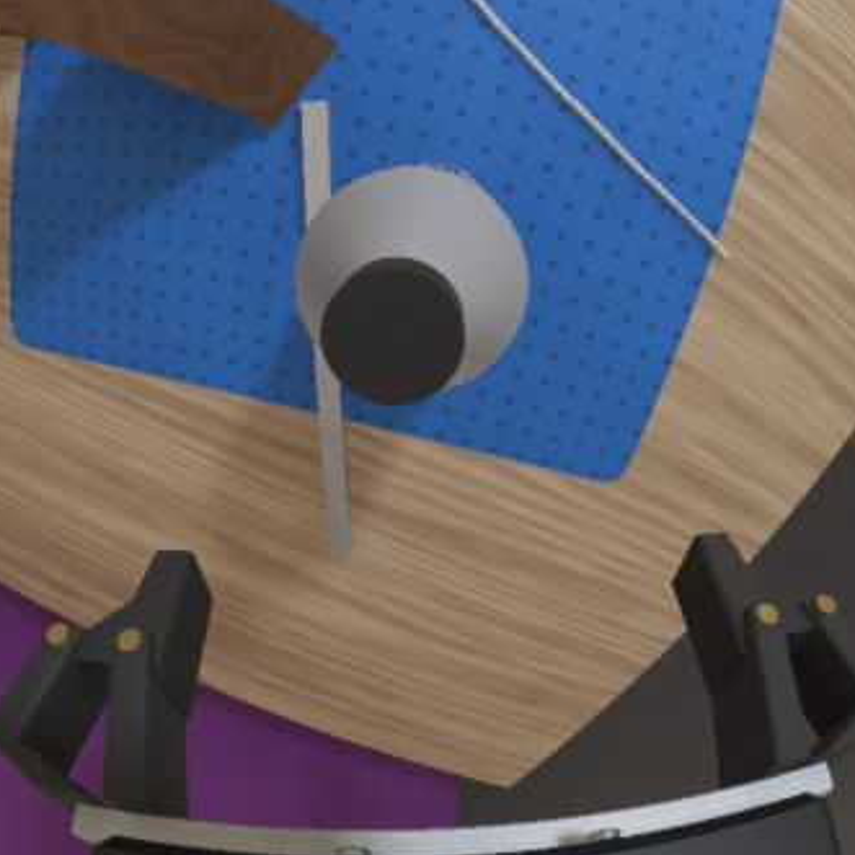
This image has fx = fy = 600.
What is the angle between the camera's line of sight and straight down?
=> 26 degrees
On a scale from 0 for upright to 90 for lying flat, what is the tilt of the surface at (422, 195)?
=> 32 degrees
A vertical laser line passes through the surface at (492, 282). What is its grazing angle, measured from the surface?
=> 32 degrees
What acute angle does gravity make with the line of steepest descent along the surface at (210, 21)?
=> 31 degrees
